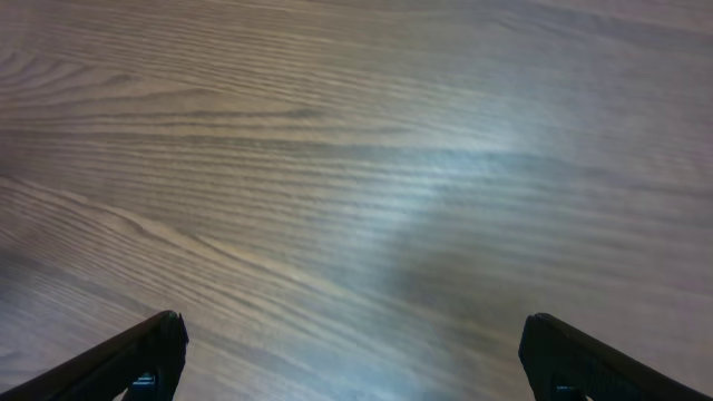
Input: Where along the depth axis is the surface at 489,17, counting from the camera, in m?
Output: 0.246
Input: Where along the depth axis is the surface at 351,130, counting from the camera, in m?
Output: 0.269
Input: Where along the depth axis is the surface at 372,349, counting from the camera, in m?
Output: 0.260
